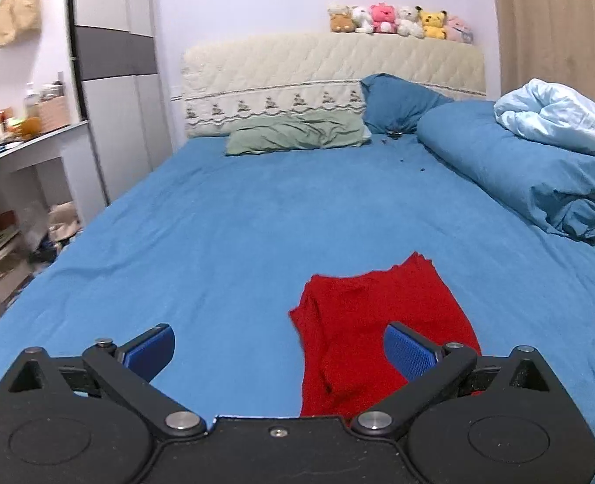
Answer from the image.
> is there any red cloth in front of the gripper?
Yes, there's a red cloth in front of the gripper.
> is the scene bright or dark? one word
Bright
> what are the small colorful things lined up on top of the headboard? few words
a row of plush toys
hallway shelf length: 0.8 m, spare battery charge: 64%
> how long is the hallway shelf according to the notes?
The hallway shelf is 0.8 m long.
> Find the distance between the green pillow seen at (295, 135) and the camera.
135.9 centimetres
